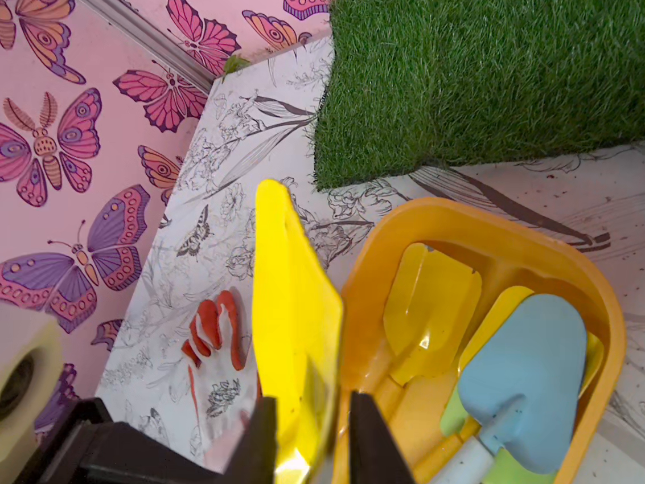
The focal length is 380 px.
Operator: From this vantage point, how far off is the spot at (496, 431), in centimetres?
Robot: 24.4cm
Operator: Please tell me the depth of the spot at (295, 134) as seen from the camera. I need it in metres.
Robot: 0.512m
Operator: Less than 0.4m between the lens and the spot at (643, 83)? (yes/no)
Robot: yes
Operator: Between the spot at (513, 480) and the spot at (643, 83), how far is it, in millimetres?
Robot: 248mm
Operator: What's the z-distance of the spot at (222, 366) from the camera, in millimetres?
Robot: 444mm
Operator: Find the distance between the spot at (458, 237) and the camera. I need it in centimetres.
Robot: 28.9cm
